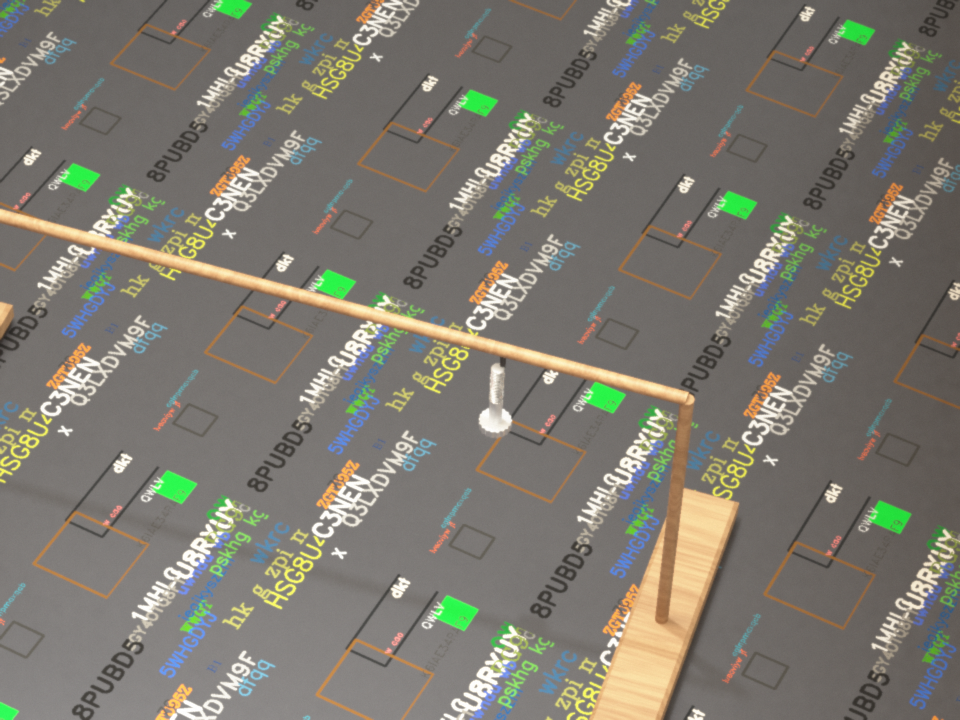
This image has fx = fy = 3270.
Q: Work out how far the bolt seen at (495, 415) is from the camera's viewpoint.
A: From the viewpoint of this photo, the bolt seen at (495, 415) is 4.6 ft away.
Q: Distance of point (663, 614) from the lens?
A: The distance from the camera to point (663, 614) is 4.9 ft.
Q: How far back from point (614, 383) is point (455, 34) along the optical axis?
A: Point (455, 34) is farther from the camera than point (614, 383) by 1.3 ft.
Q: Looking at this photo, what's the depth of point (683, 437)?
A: Point (683, 437) sits 4.6 ft from the camera.
